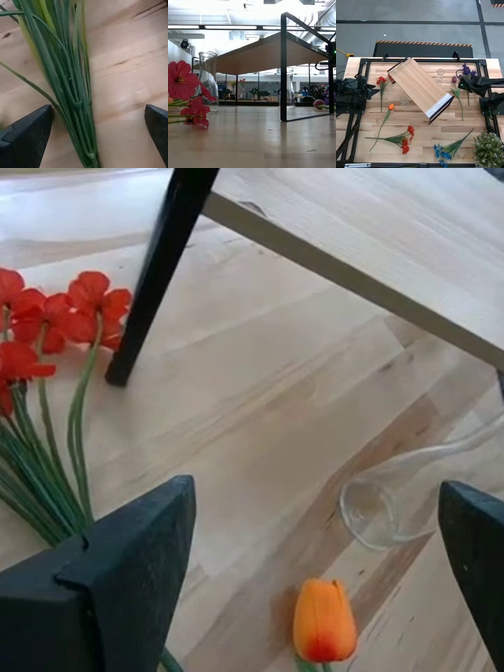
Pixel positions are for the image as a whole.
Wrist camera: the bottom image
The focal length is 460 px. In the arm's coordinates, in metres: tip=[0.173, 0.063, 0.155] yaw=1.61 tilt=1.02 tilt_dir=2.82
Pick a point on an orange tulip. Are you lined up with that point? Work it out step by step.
Orange tulip: pixel (321, 619)
Going straight down, the gripper lands at: (142, 614)
Gap right in the image ≈ 0.090 m
Gap up in the image ≈ 0.001 m
Image right, in the arm's axes = (cos(yaw), sin(yaw)) = (cos(1.61), sin(1.61)) = (-0.039, 0.999)
Image up, in the arm's axes = (-sin(yaw), cos(yaw)) = (-0.999, -0.039)
Move = gap right × image right + gap up × image up = 0.090 × (-0.039, 0.999) + 0.001 × (-0.999, -0.039) = (-0.005, 0.090) m
New position = tip + move = (0.173, 0.063) + (-0.005, 0.090) = (0.168, 0.153) m
Length of the move = √((-0.005)² + 0.090²) = 0.090 m
Lined up (within 0.02 m)? 0.090 ≥ 0.02, so no
